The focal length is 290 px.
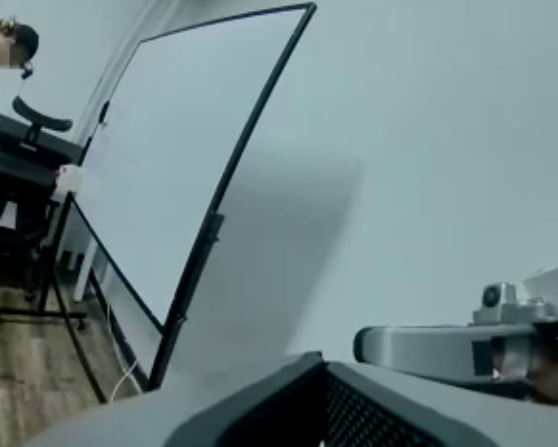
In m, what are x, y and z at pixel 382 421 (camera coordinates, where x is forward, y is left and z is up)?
(0.068, -0.027, -0.055)

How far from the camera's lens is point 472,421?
2.08 inches

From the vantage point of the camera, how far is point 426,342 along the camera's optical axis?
0.14 meters

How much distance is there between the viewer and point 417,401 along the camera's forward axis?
6.8 cm

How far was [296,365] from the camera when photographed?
96mm

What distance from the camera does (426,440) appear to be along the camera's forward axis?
0.05m

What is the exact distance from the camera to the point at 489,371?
0.426 ft

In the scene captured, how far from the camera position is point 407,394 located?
73 millimetres

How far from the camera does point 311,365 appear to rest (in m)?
0.10

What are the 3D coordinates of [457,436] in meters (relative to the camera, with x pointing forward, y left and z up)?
(0.049, -0.039, -0.049)

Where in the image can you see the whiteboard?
(192, 156)
